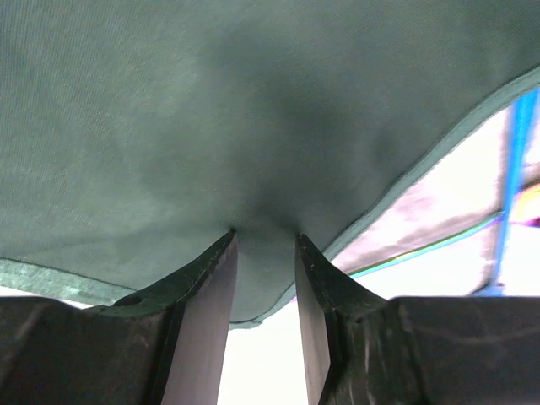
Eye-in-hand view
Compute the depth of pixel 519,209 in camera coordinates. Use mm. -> 156 millimetres
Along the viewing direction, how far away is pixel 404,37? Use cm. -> 10.3 centimetres
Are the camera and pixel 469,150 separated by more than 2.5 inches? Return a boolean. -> true
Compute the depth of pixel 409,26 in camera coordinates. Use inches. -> 4.0 inches
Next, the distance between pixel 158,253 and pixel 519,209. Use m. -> 0.171 metres
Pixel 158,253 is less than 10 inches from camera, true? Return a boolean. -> true
